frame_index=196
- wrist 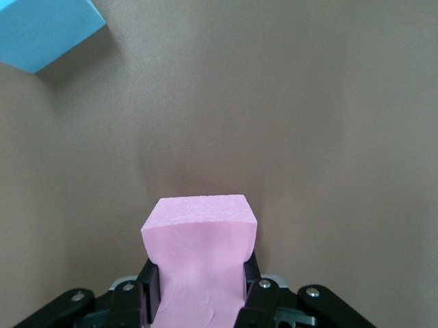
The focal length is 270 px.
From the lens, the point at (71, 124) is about eighteen centimetres away.
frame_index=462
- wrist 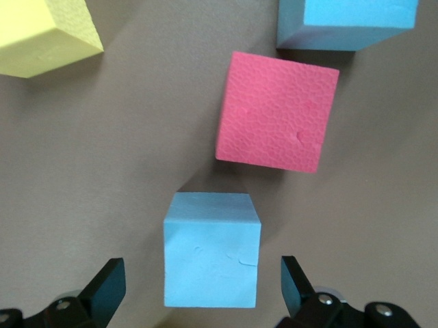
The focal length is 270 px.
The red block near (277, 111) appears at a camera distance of fifteen centimetres.
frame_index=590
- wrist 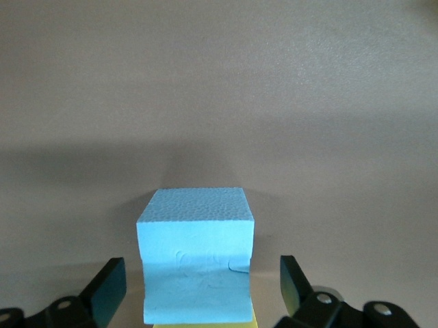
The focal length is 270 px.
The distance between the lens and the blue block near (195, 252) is thirteen centimetres.
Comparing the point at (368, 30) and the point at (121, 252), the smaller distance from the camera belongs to the point at (368, 30).
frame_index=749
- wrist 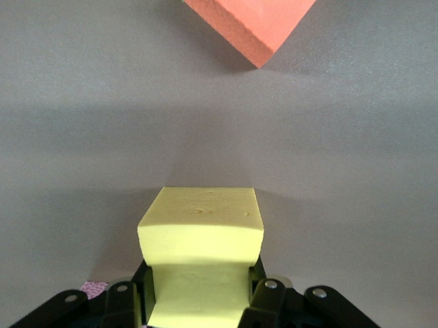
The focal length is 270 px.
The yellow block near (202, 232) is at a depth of thirteen centimetres.
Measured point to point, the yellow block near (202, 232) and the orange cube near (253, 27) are nine centimetres apart.
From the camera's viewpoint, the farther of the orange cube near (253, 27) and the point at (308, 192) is the point at (308, 192).
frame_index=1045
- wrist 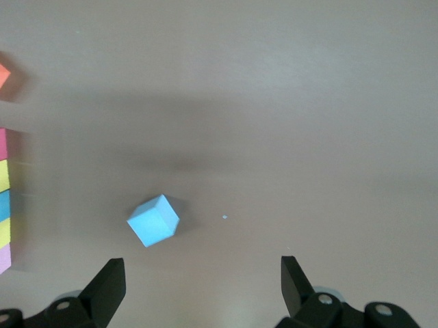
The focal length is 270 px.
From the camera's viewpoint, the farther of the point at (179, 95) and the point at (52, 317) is the point at (179, 95).
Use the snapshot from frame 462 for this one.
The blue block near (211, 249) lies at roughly sixteen centimetres from the camera.
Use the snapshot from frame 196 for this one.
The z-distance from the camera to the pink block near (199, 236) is thirteen centimetres.
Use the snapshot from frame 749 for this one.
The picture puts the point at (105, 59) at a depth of seventeen centimetres.
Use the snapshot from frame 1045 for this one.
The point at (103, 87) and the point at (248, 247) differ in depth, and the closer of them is the point at (103, 87).
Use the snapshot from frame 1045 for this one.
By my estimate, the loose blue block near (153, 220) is forty-six centimetres from the camera.
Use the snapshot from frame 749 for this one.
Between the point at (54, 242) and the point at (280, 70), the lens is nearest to the point at (280, 70).
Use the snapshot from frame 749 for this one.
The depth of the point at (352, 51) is sixteen centimetres.
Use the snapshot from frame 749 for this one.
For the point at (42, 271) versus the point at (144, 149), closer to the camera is the point at (144, 149).
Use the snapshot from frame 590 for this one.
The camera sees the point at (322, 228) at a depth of twenty centimetres.
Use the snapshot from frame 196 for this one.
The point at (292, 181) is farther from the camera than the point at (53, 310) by ten centimetres.
